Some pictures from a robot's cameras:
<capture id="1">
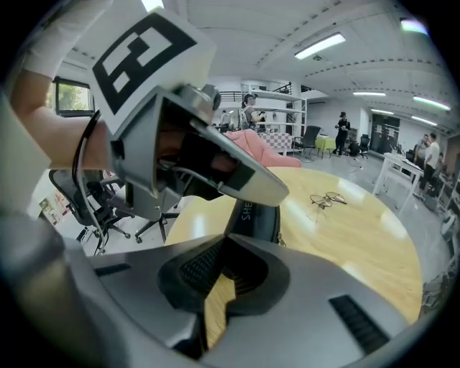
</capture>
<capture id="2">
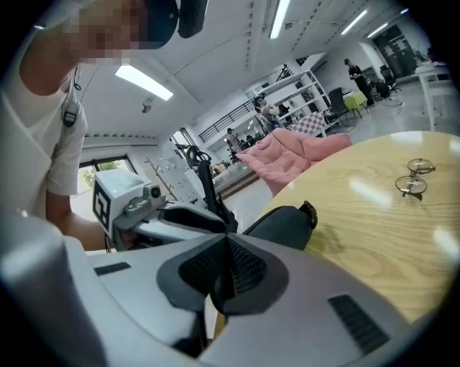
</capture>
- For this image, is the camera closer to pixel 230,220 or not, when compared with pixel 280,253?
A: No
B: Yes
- A
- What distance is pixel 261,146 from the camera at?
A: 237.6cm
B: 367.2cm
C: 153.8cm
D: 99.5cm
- D
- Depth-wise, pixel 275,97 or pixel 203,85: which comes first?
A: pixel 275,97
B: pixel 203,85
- B
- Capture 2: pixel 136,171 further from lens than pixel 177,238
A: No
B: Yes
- B
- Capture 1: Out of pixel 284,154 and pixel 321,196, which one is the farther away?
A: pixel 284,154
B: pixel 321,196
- A
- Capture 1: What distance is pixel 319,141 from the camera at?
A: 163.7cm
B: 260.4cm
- B
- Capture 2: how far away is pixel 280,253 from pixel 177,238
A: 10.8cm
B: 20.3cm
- A
